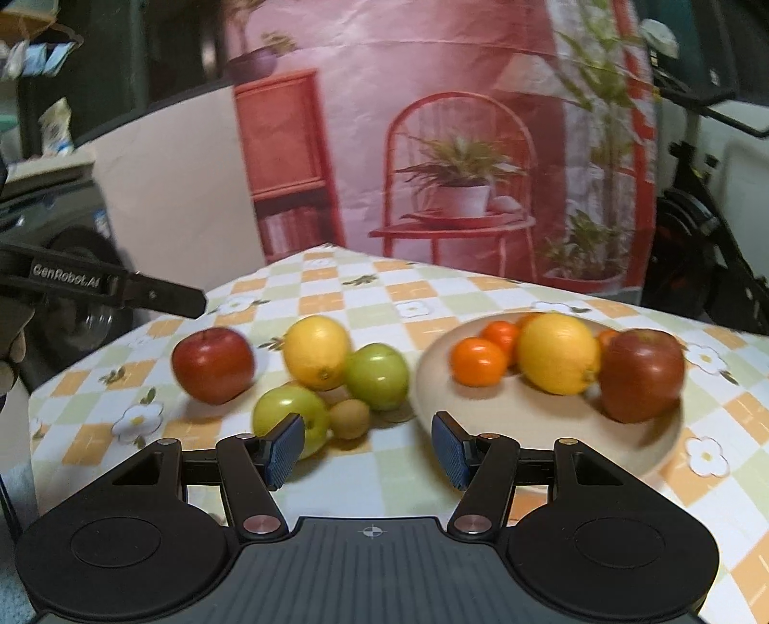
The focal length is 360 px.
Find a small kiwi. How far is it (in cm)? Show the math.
Location: (349, 419)
Endpoints: (348, 399), (354, 440)
Size in pixels = sqrt((354 - 348)^2 + (440 - 399)^2) = 41 px
Real size: about 2.6 cm
Depth = focal length * real size / size in pixels = 360 * 2.6 / 41 = 22.8 cm
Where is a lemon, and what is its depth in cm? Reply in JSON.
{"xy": [316, 352], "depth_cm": 25.1}
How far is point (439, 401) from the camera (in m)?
0.243
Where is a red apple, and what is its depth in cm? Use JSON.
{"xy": [213, 363], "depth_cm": 24.8}
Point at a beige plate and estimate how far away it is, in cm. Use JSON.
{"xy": [524, 413], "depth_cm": 22.2}
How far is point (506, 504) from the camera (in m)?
0.063
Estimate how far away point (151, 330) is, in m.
0.431
